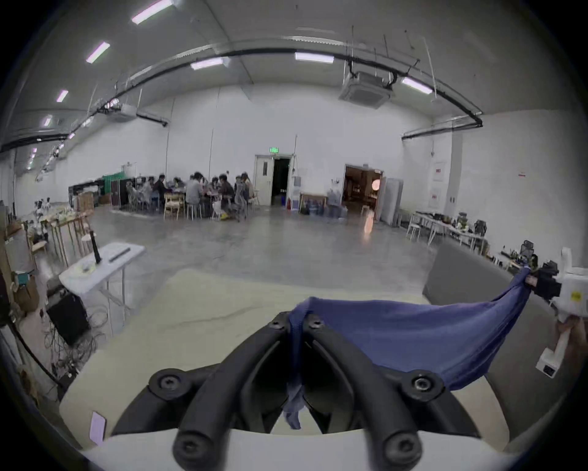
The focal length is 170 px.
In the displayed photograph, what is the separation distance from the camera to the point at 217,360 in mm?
568

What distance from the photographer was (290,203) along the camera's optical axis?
21.590ft

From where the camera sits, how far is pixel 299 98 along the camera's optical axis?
211.08 inches

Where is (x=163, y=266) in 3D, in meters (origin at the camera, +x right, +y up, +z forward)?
(-1.852, -0.433, 2.001)

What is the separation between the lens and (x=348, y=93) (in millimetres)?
2697

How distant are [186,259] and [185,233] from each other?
1.249m

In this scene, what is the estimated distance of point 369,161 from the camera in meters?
6.093

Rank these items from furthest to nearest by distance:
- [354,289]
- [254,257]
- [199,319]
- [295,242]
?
[295,242], [254,257], [354,289], [199,319]

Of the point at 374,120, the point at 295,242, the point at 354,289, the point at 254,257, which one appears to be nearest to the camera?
the point at 354,289

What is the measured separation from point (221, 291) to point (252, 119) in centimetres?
683.3

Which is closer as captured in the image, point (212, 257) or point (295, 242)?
point (212, 257)

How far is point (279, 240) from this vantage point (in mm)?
3514

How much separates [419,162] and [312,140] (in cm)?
478.3

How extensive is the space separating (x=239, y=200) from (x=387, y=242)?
159.46 inches

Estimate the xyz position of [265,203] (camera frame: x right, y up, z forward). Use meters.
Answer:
(-1.169, 1.299, 6.878)

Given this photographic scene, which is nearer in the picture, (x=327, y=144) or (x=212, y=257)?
(x=212, y=257)

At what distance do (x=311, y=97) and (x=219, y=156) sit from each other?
4.315 meters

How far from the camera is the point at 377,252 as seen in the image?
11.252ft

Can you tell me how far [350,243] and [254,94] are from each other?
21.619 feet

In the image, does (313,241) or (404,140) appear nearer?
(313,241)

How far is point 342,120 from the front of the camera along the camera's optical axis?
561.3 cm

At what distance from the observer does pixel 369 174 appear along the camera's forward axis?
6709 mm

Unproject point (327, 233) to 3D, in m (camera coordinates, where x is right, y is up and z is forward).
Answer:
(0.828, 0.072, 4.350)
